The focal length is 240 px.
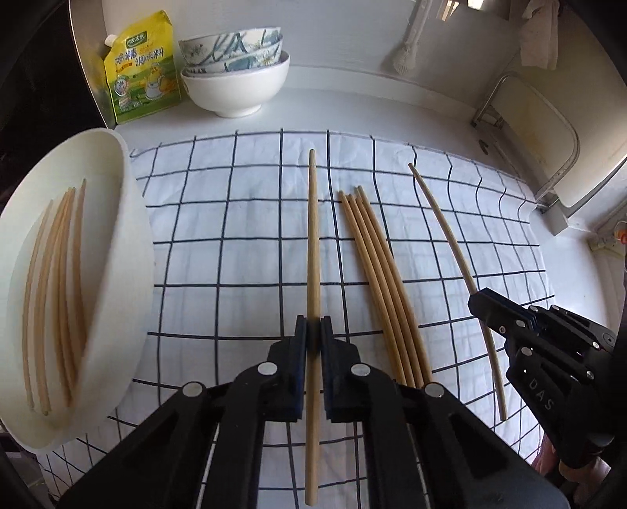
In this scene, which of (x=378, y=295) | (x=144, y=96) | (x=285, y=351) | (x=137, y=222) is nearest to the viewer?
(x=285, y=351)

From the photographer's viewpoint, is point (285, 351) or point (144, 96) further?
point (144, 96)

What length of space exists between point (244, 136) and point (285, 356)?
217mm

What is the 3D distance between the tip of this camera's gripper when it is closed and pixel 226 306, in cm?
7.1

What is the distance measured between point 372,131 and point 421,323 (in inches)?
9.72

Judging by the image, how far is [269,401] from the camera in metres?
0.07

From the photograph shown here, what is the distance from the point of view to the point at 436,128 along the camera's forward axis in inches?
12.37

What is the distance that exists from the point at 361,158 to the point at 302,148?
6.1cm

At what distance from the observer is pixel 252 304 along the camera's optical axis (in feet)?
0.55

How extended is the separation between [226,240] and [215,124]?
18.4 centimetres

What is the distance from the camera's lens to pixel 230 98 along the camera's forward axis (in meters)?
0.21

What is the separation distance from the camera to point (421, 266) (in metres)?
0.20

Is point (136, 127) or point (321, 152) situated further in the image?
point (136, 127)

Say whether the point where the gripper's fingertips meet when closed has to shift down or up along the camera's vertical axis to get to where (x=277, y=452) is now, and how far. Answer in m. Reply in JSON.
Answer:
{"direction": "down", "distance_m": 0.095}

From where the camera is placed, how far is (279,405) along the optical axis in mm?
67

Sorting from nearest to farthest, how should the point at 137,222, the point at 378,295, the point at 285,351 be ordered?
the point at 285,351 → the point at 137,222 → the point at 378,295

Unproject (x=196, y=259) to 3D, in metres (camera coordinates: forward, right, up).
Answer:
(0.176, -0.094, 0.003)

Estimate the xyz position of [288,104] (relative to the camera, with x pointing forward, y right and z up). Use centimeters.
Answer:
(28.4, -3.5, 22.4)

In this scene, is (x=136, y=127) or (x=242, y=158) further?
(x=136, y=127)

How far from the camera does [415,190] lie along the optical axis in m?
0.23

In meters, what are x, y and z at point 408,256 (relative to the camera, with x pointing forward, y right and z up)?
(0.201, 0.084, 0.005)

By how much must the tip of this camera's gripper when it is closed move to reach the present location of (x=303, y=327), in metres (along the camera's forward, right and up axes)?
(-0.021, -0.004, 0.005)

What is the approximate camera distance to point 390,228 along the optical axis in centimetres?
21.0

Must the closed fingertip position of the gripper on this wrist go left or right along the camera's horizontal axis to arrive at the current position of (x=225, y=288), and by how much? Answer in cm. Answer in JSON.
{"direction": "left", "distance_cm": 6.5}

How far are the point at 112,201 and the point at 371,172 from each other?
0.26m

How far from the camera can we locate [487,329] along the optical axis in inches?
5.47

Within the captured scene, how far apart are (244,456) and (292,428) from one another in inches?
4.50
